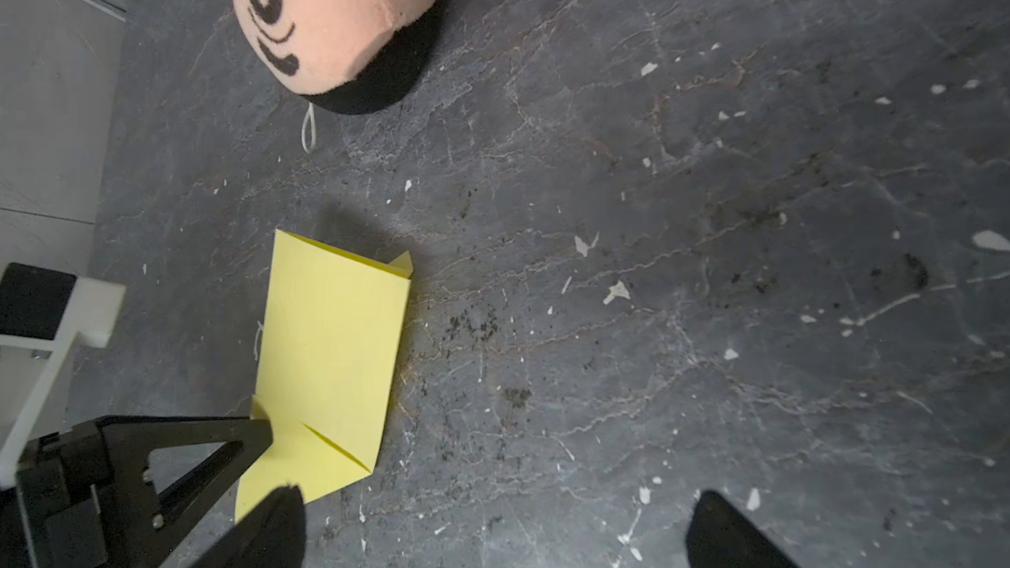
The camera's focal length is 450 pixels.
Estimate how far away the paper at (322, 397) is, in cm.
24.9
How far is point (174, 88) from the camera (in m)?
0.45
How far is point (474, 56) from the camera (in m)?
0.25
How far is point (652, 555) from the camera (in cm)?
16.8
